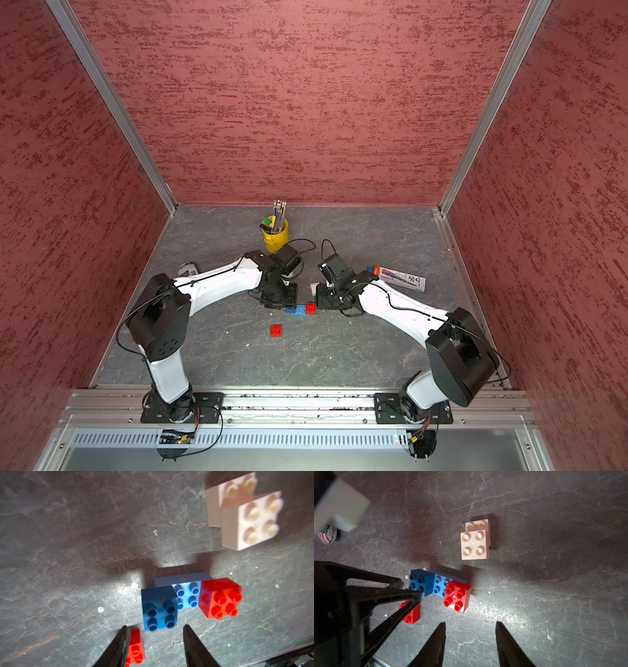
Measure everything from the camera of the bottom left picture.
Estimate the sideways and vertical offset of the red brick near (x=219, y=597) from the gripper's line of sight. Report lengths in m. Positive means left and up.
[-0.057, 0.021]
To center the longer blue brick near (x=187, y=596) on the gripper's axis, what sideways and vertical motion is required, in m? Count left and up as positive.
[-0.033, 0.008]
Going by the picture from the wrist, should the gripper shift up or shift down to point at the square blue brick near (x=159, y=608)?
up
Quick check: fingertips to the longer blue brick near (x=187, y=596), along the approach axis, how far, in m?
0.032
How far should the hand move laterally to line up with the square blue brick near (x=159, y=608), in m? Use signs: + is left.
-0.003
